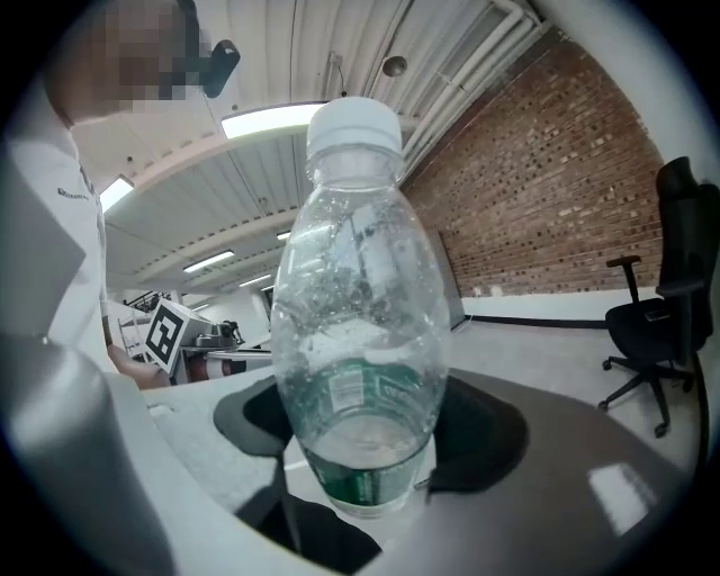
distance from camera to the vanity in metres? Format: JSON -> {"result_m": null}
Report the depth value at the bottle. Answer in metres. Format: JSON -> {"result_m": 0.06}
